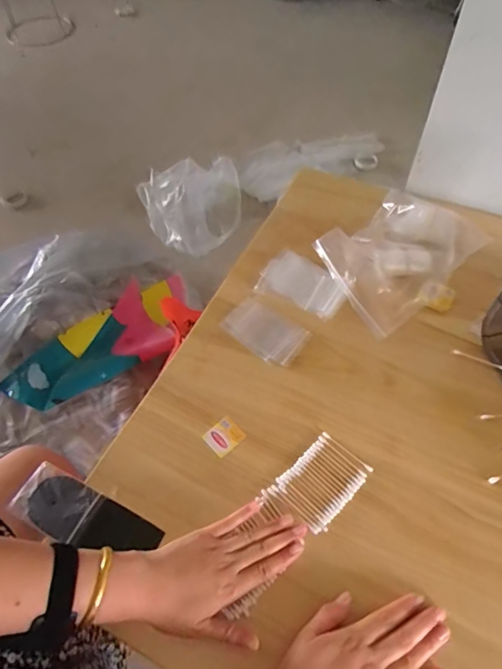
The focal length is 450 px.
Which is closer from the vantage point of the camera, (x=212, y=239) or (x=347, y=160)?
(x=212, y=239)

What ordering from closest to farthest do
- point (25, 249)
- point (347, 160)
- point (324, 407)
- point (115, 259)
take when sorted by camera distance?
point (324, 407), point (115, 259), point (25, 249), point (347, 160)

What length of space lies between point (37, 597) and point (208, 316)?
39.9cm

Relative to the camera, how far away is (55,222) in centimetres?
168.8

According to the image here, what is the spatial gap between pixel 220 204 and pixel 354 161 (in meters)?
0.60

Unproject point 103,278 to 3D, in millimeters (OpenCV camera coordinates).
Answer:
(-373, -141, 1137)

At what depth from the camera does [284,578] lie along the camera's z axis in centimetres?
47.8

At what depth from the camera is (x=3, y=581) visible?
0.36m

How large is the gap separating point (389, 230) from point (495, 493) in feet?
1.39

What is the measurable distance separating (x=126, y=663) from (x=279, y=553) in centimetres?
59.3

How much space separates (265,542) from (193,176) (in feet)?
3.82

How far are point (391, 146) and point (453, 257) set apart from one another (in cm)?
140.9

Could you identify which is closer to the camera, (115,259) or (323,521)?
(323,521)

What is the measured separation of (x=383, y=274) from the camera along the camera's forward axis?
671mm

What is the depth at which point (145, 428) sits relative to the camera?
1.904ft

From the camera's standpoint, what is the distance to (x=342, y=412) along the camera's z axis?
0.57 m

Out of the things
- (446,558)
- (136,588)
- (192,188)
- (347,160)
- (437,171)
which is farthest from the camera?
(347,160)

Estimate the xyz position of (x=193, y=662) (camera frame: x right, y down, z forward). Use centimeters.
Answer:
(-5.5, 31.6, 43.5)

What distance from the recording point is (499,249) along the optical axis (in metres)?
0.70

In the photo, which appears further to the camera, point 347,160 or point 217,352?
point 347,160

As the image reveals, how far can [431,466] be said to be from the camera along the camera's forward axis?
53.2 cm

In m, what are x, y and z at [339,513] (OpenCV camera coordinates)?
(0.099, 0.202, 0.508)

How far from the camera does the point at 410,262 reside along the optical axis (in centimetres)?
67.6
